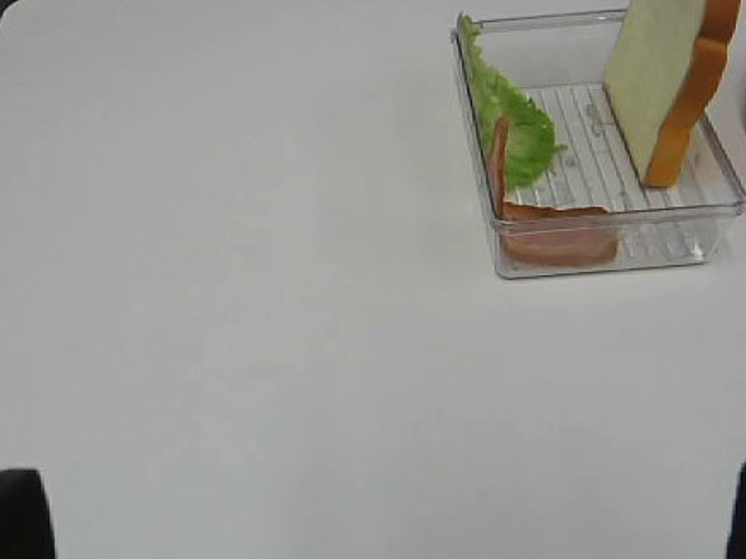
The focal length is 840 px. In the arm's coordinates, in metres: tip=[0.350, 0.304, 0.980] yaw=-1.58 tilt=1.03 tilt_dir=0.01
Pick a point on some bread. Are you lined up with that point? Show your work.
Bread: at (669, 57)
Spot straight below the gripper: below the image
Offset right in the image ≈ 0.155 m
Offset up in the image ≈ 0.351 m
Image right, in the arm's axes = (cos(yaw), sin(yaw)) = (cos(-1.58), sin(-1.58)) = (-0.009, -1.000)
Image up, in the arm's axes = (-sin(yaw), cos(yaw)) = (1.000, -0.009)
Move = offset right × image right + offset up × image up = 0.155 × (-0.009, -1.000) + 0.351 × (1.000, -0.009) = (0.350, -0.158) m
Goal = tip + move = (0.350, 0.304) + (0.350, -0.158) = (0.700, 0.146) m
Distance to move = √(0.350² + (-0.158)²) = 0.384 m
Lined up (within 0.02 m)? 0.384 ≥ 0.02, so no
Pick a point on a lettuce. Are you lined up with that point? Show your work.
Lettuce: at (532, 137)
Spot straight below the gripper: below the image
Offset right in the image ≈ 0.089 m
Offset up in the image ≈ 0.366 m
Image right, in the arm's axes = (cos(yaw), sin(yaw)) = (cos(-1.58), sin(-1.58)) = (-0.009, -1.000)
Image up, in the arm's axes = (-sin(yaw), cos(yaw)) = (1.000, -0.009)
Move = offset right × image right + offset up × image up = 0.089 × (-0.009, -1.000) + 0.366 × (1.000, -0.009) = (0.365, -0.092) m
Goal = tip + move = (0.350, 0.304) + (0.365, -0.092) = (0.715, 0.212) m
Distance to move = √(0.365² + (-0.092)²) = 0.376 m
Lined up (within 0.02 m)? 0.376 ≥ 0.02, so no
